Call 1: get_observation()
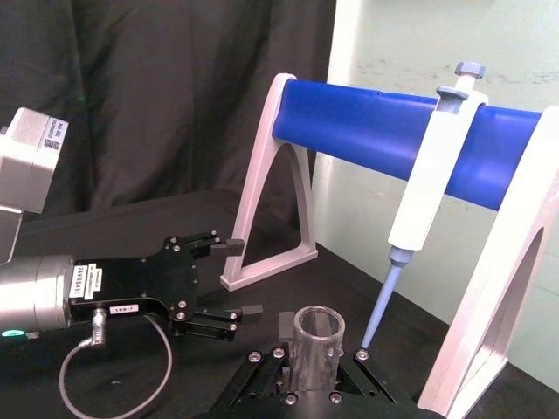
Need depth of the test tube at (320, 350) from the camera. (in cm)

about 12.3 cm

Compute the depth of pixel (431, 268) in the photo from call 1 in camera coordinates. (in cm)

about 76.6 cm

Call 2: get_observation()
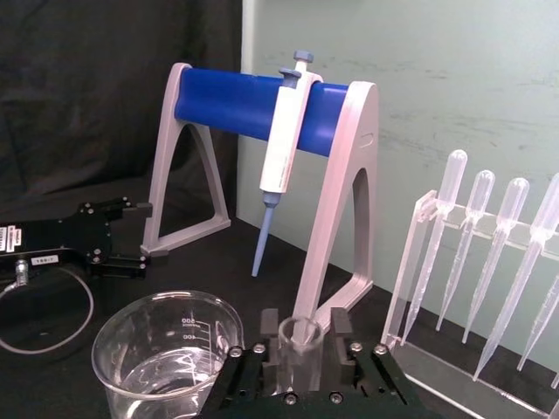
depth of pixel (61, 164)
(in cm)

about 71.2 cm

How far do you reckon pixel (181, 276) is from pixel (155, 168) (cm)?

about 16.3 cm

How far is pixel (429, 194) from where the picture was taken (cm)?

about 30.0 cm

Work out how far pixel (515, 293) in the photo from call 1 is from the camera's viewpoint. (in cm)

about 30.7 cm

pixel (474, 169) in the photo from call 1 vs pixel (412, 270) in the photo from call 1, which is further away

pixel (412, 270) in the photo from call 1

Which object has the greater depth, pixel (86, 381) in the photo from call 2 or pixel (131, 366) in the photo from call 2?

pixel (86, 381) in the photo from call 2

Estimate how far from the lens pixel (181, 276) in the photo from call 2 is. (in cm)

about 49.5 cm

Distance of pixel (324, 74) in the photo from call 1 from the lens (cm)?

about 78.6 cm

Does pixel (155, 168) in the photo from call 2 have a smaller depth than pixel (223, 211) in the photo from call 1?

yes

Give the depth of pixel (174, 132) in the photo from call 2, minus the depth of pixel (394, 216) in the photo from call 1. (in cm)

-32.3 cm

